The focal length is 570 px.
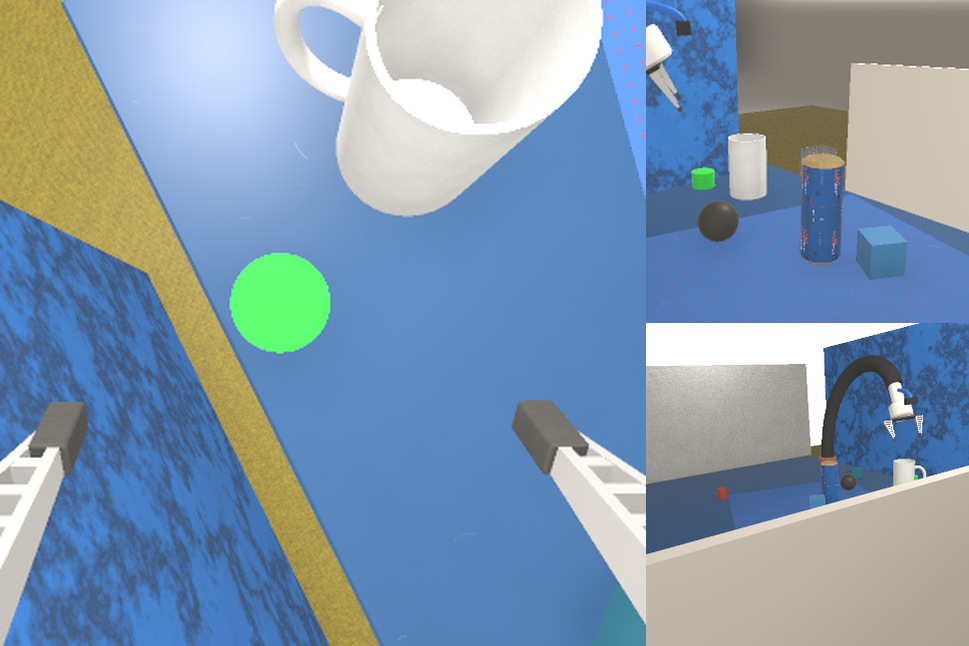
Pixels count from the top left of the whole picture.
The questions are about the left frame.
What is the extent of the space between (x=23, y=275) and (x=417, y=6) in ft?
1.16

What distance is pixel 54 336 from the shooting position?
432 mm

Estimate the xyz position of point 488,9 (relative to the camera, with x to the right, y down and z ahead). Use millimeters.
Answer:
(59, -114, 220)

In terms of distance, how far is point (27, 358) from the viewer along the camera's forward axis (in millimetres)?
369

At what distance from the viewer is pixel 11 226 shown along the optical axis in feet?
1.48

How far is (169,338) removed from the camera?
2.892ft

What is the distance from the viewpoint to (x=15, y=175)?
95.5 cm

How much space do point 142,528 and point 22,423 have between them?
5.84 inches

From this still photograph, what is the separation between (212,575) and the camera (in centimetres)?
53.8

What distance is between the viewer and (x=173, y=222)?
0.910ft

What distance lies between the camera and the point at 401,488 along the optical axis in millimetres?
279

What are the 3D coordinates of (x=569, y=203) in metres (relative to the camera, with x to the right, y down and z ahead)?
(0.114, -0.056, 0.289)

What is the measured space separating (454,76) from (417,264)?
8.6 cm
